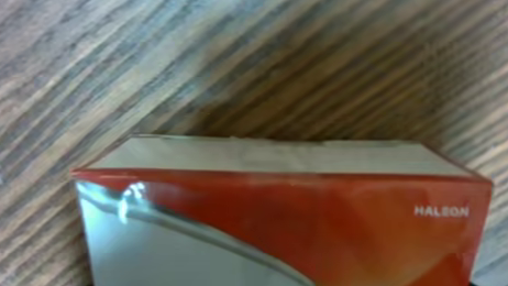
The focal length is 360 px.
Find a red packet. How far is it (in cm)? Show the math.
Pixel: (284, 251)
Edge pixels: (89, 251), (475, 251)
Span in the image = 475 − 89 = 386 px
Real span ≈ 6.8 cm
Distance from the camera = focal length × real span ÷ span in the image = 360 × 6.8 ÷ 386 = 6.3 cm
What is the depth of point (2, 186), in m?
0.091
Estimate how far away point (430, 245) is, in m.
0.062
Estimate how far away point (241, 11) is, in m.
0.077
